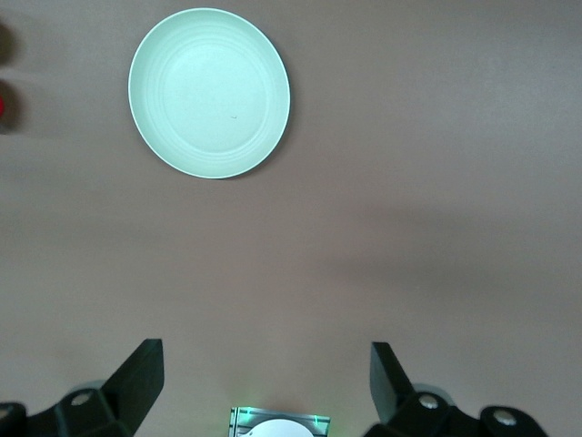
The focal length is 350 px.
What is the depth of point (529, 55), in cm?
49.4
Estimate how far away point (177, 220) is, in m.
0.561
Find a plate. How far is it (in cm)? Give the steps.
Location: (209, 86)
Opposite edges: (128, 93), (289, 93)
Span in pixels = 289 - 128 = 161 px
Physical span ~ 22.4 cm
Distance from the camera = focal length * physical span / span in pixels = 350 * 22.4 / 161 = 48.7 cm
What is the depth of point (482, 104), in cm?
51.2
